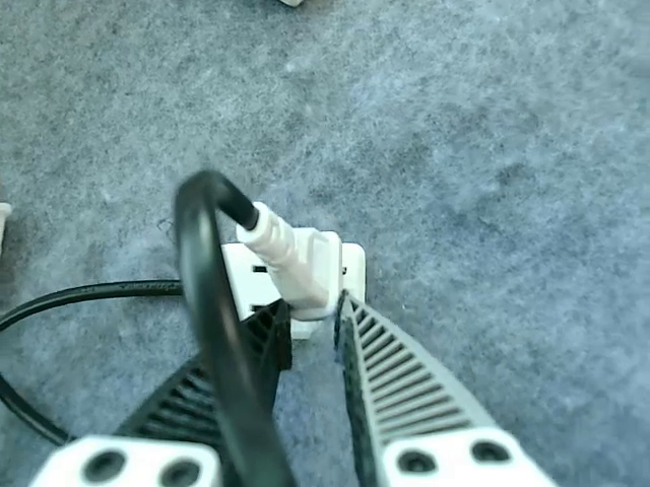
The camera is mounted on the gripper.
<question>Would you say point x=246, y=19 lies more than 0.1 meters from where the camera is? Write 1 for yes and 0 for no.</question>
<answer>1</answer>
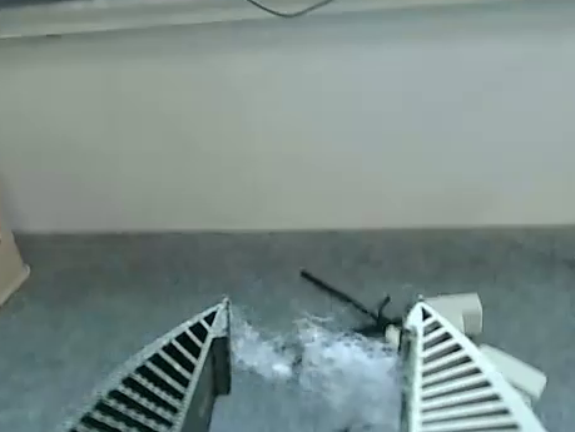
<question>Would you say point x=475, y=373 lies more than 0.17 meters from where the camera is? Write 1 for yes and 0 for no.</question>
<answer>0</answer>
